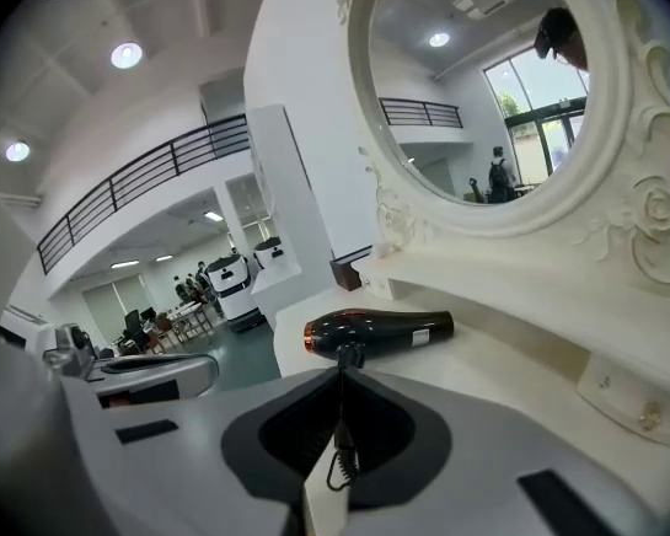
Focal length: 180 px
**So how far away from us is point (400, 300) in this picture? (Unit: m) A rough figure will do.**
0.43

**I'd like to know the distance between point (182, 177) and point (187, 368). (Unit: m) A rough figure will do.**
3.94

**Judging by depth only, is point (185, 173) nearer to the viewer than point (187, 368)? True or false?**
False.

